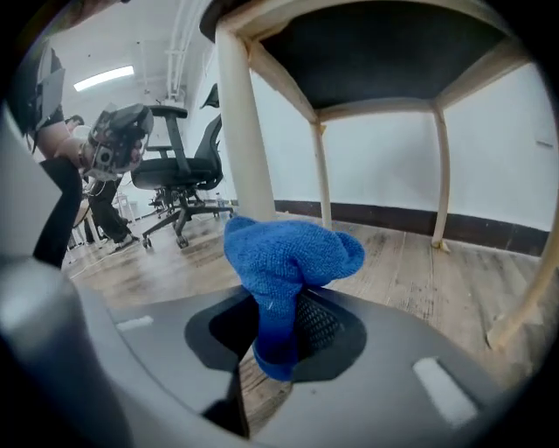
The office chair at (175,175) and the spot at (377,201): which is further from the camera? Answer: office chair at (175,175)
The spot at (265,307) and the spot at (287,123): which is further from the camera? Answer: spot at (287,123)
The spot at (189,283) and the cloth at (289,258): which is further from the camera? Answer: spot at (189,283)
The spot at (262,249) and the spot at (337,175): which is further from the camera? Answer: spot at (337,175)
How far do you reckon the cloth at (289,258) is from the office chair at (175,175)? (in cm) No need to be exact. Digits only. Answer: 84
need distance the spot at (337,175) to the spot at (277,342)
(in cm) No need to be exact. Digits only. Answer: 58
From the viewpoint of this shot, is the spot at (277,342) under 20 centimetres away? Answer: Yes.
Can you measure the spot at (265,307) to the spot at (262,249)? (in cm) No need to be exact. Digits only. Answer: 4
